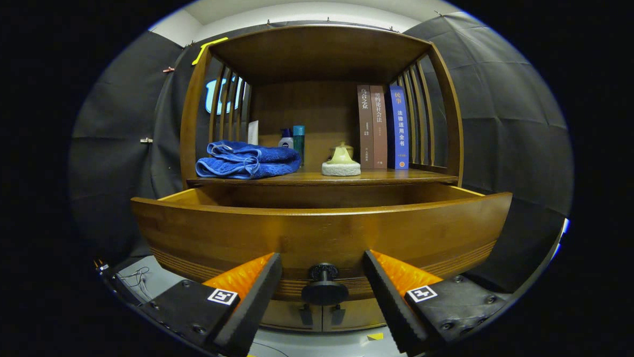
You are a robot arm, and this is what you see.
From where this photo was taken, how far away is the spot at pixel <191, 217>, in millimetres?
approx. 136mm

Determine the additional camera distance of the spot at pixel <219, 122> over the spot at pixel <451, 119>. [millimetres]
approx. 153mm

For this image, determine the depth of the spot at pixel <332, 256>. [millimetres]
approx. 138mm

